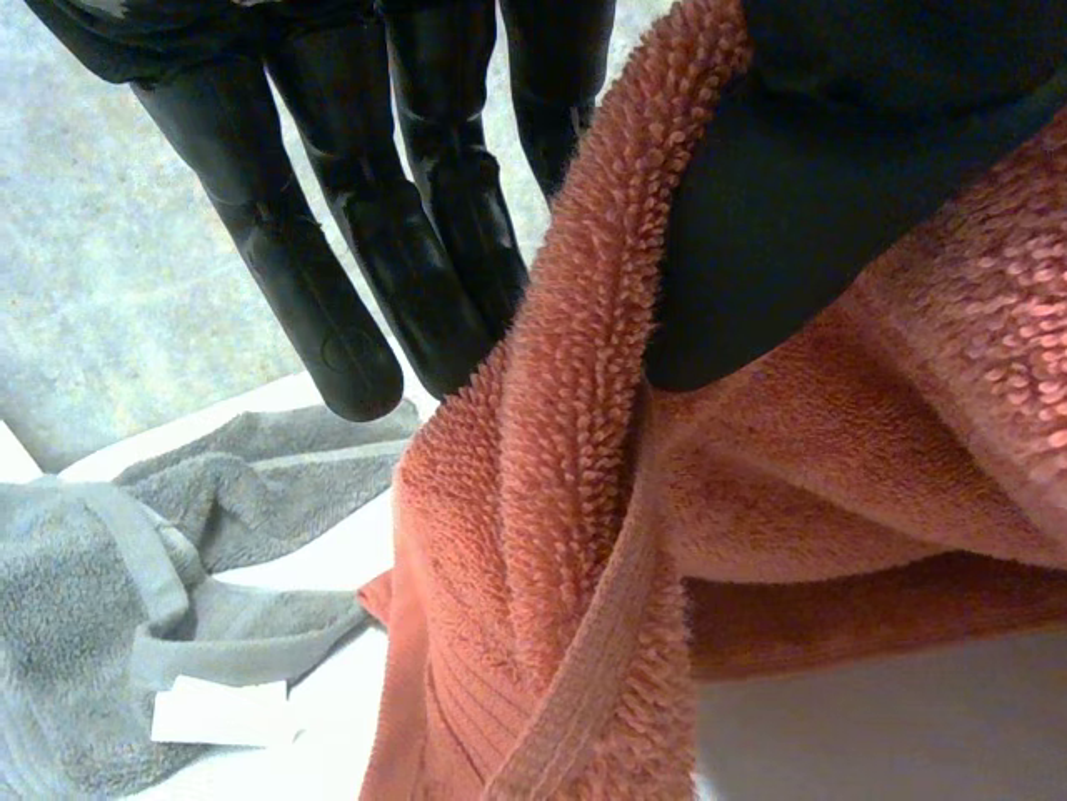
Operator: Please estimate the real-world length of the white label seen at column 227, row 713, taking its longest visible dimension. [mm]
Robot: 48 millimetres
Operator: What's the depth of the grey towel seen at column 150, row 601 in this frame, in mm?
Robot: 309 millimetres
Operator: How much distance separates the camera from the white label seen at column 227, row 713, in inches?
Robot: 9.1 inches
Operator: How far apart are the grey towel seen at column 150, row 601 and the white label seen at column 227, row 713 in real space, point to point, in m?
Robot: 0.108 metres
